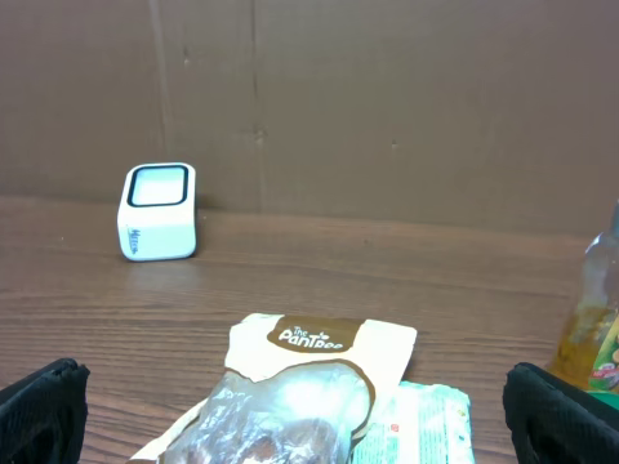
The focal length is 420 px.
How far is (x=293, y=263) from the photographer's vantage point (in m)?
0.508

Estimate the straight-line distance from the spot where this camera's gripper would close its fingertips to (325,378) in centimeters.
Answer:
20.2

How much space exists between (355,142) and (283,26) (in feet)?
0.583

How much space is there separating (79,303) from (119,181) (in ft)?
0.983

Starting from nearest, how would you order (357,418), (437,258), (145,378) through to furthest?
(357,418) < (145,378) < (437,258)

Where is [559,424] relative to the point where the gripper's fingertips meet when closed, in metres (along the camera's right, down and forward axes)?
(0.048, 0.002, -0.016)

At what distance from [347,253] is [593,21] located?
391 millimetres

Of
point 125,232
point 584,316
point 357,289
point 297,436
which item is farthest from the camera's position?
point 125,232

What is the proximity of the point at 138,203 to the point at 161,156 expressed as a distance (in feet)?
0.524

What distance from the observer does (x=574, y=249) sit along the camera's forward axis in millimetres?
546

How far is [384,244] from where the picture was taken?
21.92 inches

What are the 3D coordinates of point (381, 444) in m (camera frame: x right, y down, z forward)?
(0.045, 0.133, 0.262)

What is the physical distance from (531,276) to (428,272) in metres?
0.118

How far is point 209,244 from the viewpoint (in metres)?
0.553

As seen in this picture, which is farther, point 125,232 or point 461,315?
point 125,232

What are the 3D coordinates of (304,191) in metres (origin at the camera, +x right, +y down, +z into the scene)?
(-0.007, -0.061, 0.626)

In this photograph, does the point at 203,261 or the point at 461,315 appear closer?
the point at 461,315

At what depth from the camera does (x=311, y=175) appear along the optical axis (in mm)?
614

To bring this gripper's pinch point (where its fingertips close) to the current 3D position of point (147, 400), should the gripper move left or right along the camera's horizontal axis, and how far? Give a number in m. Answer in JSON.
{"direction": "left", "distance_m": 0.123}

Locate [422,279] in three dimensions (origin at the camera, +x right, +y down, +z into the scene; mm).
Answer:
(129, 54, 480)

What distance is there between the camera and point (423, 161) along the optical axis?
22.76 inches

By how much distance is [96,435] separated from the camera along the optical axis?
29.0 centimetres

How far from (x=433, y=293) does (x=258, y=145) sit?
1.064 feet

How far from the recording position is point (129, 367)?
1.146ft

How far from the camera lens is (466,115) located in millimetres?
544

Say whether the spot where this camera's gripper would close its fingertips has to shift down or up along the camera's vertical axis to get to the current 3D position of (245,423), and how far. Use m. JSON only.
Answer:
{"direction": "down", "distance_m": 0.079}
